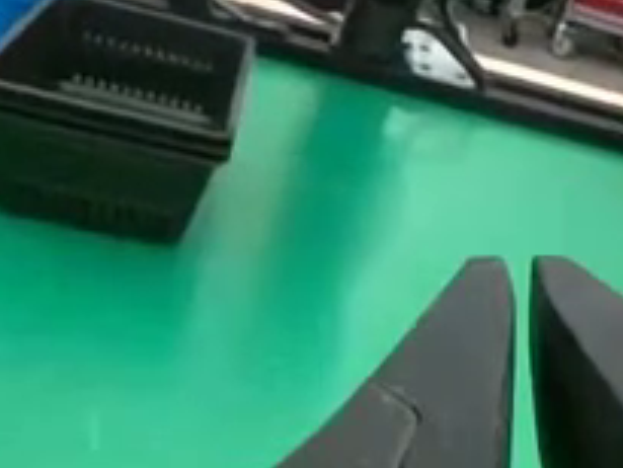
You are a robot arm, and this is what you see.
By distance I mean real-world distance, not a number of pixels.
Query: I'm wondering how far pixel (x=162, y=37) is from pixel (x=472, y=293).
Result: approx 47.6 cm
Query: From this vantage point, how far off is pixel (x=472, y=293)?
Result: 9.4 cm or so.
Query: delta depth pixel (x=162, y=37) vs pixel (x=387, y=448)?
Result: Pixel (x=162, y=37) is farther by 48.1 cm.
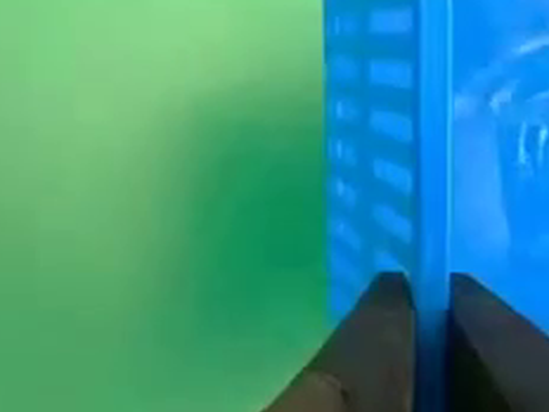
Query: I'm wondering how far pixel (x=98, y=147) is from pixel (x=517, y=129).
Result: approx 9.7 cm
Query: From this vantage point, how far off is pixel (x=98, y=147)?
Result: 18.3 cm or so.
Query: delta depth pixel (x=60, y=74) vs pixel (x=323, y=363)?
Result: Pixel (x=60, y=74) is farther by 10.5 cm.
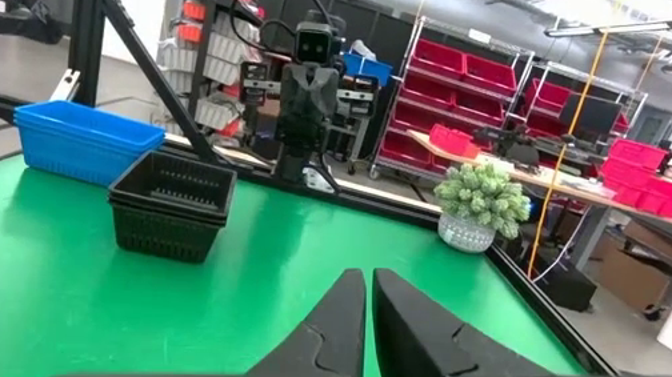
Query: I'm wondering how far pixel (x=540, y=132) is from pixel (x=540, y=52).
Result: approx 110.4 cm
Query: From this vantage point, how far off is pixel (x=423, y=371)?
Result: 6.6 cm or so.
